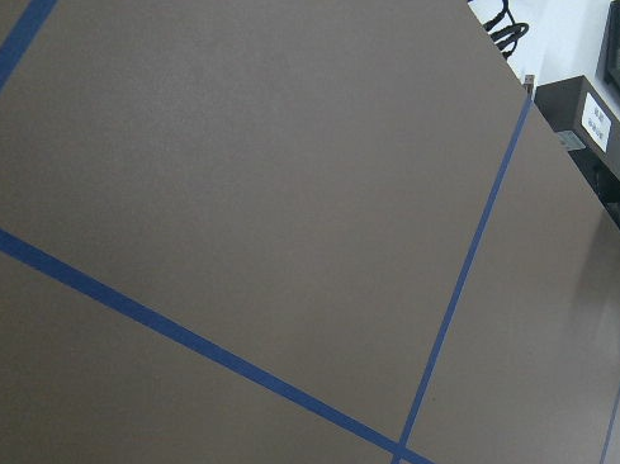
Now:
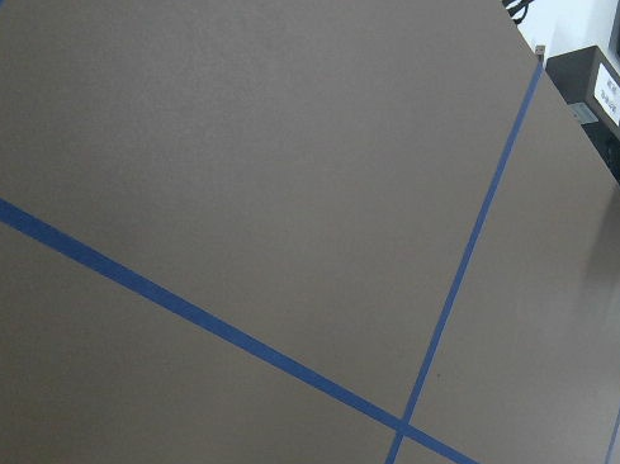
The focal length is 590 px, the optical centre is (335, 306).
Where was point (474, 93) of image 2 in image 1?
[467, 127]
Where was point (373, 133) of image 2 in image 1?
[371, 168]
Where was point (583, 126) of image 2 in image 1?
[571, 153]
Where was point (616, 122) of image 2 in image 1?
[603, 149]
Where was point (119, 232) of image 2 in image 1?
[131, 269]
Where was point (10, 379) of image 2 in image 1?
[28, 412]
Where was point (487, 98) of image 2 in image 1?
[479, 131]
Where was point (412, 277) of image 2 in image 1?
[408, 304]
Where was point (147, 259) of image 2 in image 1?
[157, 294]
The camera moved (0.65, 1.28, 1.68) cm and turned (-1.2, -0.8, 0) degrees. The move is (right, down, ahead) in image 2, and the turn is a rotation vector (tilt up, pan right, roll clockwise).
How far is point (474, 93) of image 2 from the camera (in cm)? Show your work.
Same point in image 1: (467, 127)
Lens distortion: small
Corrected for the turn = (467, 127) rotated by (1.2, 0.8, 0) degrees = (477, 113)
Disparity in y = 113 − 93 = 20 px
Pixels from centre = 113 − 306 = -193 px
Depth = (focal length × move down − pixels from centre × move ahead) / disparity = (590 × 1.28 − (-193) × 1.68) / 20 = (755.2 − (-324.24)) / 20 = 1079.44 / 20 = 54.0 cm
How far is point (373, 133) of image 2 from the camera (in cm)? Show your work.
Same point in image 1: (371, 168)
Lens distortion: small
Corrected for the turn = (371, 168) rotated by (1.2, 0.8, 0) degrees = (379, 155)
Disparity in y = 155 − 133 = 22 px
Pixels from centre = 155 − 306 = -151 px
Depth = (focal length × move down − pixels from centre × move ahead) / disparity = (590 × 1.28 − (-151) × 1.68) / 22 = (755.2 − (-253.68)) / 22 = 1008.88 / 22 = 45.9 cm
